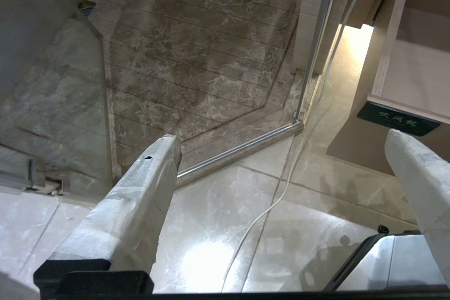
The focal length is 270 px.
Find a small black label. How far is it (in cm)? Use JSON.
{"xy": [398, 119], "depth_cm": 34.6}
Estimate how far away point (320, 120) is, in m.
0.77
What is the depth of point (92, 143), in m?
0.70
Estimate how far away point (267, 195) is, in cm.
70.3
